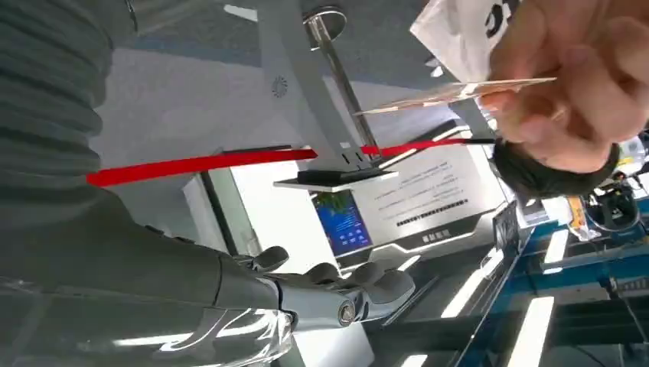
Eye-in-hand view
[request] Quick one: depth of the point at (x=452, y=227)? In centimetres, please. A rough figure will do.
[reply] 777 cm
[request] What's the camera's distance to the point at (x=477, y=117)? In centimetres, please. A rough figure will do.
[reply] 316 cm
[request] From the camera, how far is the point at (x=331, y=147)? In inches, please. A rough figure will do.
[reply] 53 in
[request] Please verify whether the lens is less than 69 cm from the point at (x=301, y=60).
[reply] no
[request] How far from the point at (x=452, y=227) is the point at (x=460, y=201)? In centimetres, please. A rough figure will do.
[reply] 66 cm
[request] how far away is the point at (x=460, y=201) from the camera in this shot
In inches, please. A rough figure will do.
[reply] 298 in
